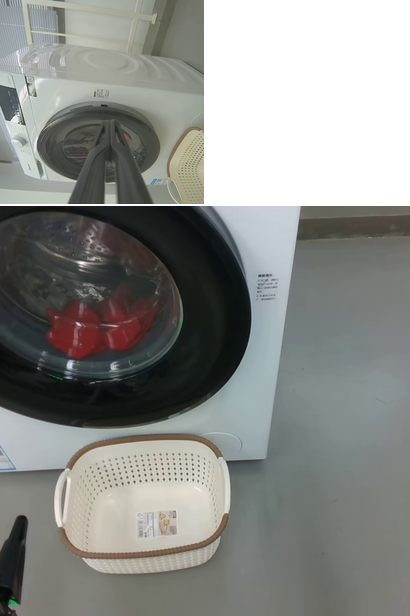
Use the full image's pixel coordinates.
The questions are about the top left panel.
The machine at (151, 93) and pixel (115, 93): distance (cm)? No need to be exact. 11 centimetres
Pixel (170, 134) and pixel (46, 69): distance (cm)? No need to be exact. 48 centimetres
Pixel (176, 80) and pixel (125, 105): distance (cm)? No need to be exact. 19 centimetres
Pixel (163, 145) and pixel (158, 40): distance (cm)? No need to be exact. 83 centimetres
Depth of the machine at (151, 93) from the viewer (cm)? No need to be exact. 40 centimetres
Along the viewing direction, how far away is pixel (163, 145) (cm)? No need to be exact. 52 centimetres
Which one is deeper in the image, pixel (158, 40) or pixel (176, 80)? pixel (158, 40)
